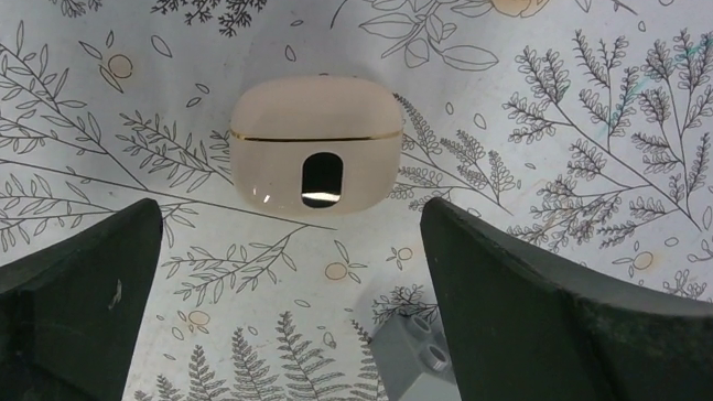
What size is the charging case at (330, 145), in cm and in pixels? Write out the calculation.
Physical size ≈ 5.1 cm
Edges: (231, 145), (400, 145)
Size in pixels = 400 - 231 = 169 px
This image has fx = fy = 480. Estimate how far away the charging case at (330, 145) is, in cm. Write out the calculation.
Depth = focal length · physical size / size in pixels = 480 · 5.1 / 169 = 14.5 cm
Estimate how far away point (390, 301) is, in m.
0.193
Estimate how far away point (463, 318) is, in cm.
11.0
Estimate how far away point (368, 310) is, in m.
0.193
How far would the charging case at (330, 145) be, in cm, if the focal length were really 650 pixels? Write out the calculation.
Depth = focal length · physical size / size in pixels = 650 · 5.1 / 169 = 19.6 cm
